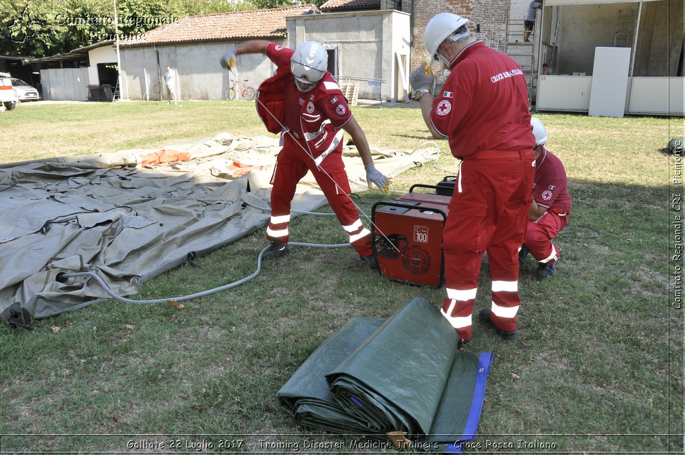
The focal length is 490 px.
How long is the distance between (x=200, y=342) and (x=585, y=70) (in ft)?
72.0

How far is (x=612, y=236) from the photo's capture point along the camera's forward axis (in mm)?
5160

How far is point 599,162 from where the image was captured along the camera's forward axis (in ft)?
28.7

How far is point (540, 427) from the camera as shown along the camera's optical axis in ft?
8.30

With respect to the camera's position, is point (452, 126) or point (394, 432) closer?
point (394, 432)

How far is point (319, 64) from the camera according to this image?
396cm

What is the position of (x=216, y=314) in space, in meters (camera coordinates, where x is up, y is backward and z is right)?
(-0.66, -3.73, -0.96)

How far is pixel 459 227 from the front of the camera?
3021 millimetres

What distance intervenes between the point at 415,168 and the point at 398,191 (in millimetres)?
1700

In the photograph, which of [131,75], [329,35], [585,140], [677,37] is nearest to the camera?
[585,140]

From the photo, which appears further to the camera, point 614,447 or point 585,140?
point 585,140

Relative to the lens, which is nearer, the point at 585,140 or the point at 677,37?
the point at 585,140

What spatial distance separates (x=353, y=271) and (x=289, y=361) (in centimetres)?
156

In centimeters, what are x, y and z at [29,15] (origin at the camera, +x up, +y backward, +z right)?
(1447, -3331, -2139)

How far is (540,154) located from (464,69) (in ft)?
5.12

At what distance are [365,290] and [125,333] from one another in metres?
1.85

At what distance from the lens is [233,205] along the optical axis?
5.96 metres

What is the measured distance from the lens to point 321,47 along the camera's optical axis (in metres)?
4.08

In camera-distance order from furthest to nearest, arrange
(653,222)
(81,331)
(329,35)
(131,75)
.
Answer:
(131,75), (329,35), (653,222), (81,331)

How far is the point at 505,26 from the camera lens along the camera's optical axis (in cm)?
2231

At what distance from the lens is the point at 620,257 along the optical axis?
15.1 ft

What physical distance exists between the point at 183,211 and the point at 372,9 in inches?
974

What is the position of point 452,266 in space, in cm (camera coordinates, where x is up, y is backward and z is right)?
(-25, -311, 70)
